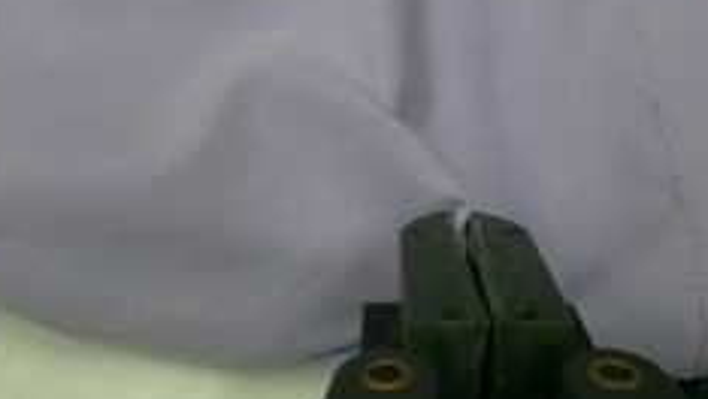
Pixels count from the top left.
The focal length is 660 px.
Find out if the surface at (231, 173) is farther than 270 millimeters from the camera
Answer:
no
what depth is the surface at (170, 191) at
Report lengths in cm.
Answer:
about 10.8 centimeters
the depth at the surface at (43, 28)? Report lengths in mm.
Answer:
about 123 millimeters
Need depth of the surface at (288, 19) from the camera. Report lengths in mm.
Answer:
about 130 millimeters
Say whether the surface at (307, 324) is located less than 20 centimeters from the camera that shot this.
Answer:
yes
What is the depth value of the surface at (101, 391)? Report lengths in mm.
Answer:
about 106 millimeters
